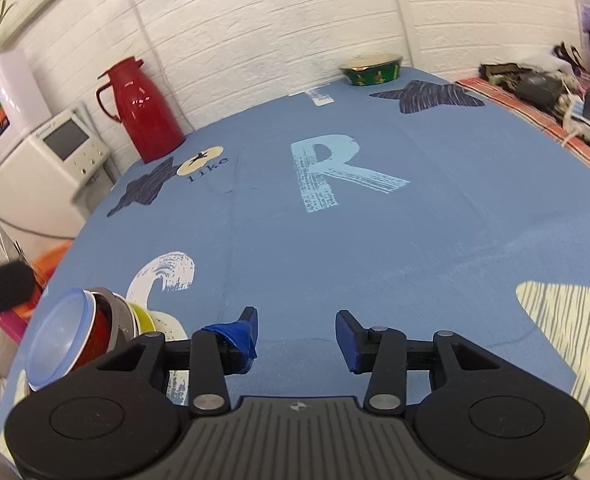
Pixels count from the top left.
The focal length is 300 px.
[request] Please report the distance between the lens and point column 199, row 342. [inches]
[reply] It's about 3.3in away.
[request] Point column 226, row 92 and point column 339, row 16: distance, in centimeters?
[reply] The distance is about 38.0cm.
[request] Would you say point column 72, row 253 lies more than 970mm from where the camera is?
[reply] no
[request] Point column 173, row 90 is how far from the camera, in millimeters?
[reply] 732mm.
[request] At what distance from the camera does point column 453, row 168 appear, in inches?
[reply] It's roughly 11.8in from the lens.
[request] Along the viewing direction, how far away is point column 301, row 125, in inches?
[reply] Its depth is about 21.0in.
